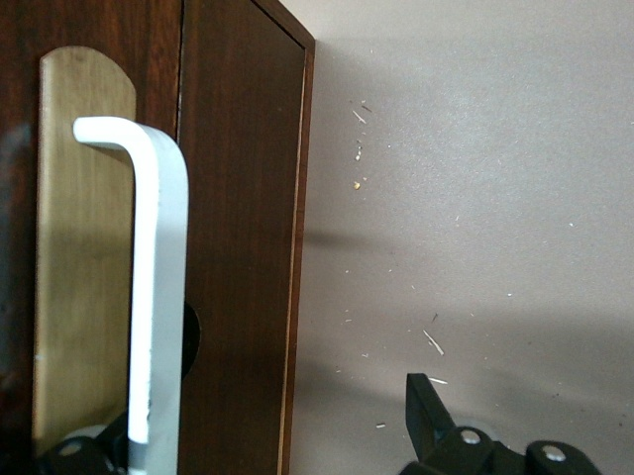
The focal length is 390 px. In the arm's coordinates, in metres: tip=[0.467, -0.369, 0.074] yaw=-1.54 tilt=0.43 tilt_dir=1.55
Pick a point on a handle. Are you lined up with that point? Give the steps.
Handle: at (161, 193)
Spot straight below the gripper: (360, 331)
Offset right in the picture ≈ -0.001 m
Offset up in the picture ≈ 0.080 m
Picture right, in the arm's axes = (cos(yaw), sin(yaw)) = (cos(-1.54), sin(-1.54)) = (0.031, -1.000)
Picture up, in the arm's axes = (-sin(yaw), cos(yaw)) = (1.000, 0.031)
Move = offset right · picture right + offset up · picture up = -0.001 · (0.031, -1.000) + 0.080 · (1.000, 0.031) = (0.080, 0.003) m
New position = tip + move = (0.467, -0.369) + (0.080, 0.003) = (0.547, -0.366) m
Length of the move = √(0.080² + 0.003²) = 0.080 m
Lined up (within 0.02 m)? 0.080 ≥ 0.02, so no
